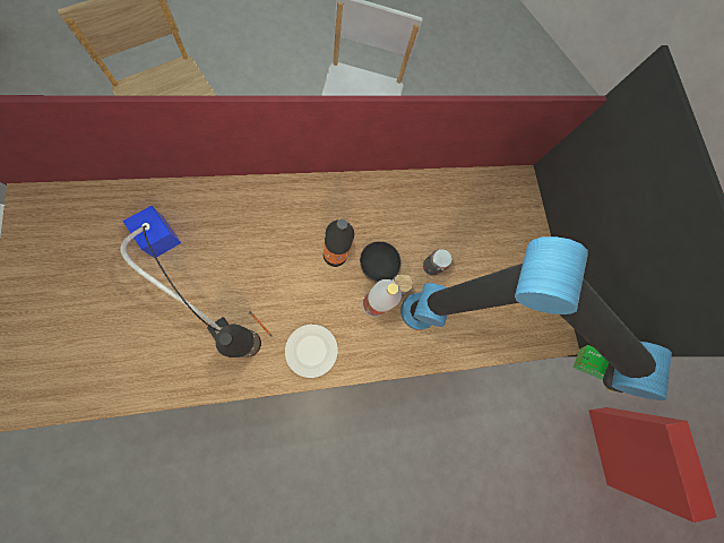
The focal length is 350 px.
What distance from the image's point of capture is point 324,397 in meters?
2.001

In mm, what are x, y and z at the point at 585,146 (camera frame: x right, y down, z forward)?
(779, -436, 1215)

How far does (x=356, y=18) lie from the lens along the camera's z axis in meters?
1.720

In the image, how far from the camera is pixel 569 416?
7.126 feet

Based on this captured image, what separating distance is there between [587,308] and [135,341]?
4.081ft

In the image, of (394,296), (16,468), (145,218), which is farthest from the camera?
(16,468)

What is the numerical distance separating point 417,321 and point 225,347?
0.638 m

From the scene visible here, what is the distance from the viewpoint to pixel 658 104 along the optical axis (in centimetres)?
96.1

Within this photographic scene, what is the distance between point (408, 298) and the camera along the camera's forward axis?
4.063 feet

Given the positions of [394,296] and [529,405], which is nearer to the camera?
[394,296]

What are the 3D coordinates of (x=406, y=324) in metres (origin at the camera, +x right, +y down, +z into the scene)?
(0.159, 0.187, 1.237)

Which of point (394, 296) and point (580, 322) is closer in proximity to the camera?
point (580, 322)

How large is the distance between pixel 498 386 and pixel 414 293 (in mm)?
1285

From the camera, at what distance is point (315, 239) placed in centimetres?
127.9

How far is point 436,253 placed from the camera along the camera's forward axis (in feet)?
3.957

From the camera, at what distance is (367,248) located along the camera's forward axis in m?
1.259

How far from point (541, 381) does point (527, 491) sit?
0.632m

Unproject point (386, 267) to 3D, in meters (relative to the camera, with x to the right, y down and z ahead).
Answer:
(0.090, -0.015, 1.286)

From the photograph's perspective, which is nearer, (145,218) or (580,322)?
(580,322)

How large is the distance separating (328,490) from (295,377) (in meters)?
1.115

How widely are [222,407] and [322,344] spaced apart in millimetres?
1087

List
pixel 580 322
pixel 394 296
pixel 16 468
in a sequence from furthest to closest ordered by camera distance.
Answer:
pixel 16 468 > pixel 394 296 > pixel 580 322

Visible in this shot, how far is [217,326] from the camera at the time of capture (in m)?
1.097
